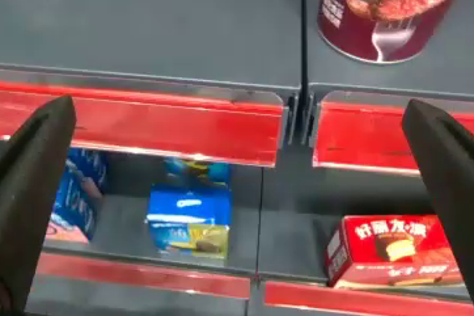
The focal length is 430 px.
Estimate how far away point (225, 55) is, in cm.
24.0
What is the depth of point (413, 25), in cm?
20.6
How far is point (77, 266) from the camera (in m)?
0.56
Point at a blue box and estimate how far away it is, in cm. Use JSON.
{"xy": [189, 215], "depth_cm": 45.9}
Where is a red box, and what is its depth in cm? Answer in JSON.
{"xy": [389, 251], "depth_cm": 45.4}
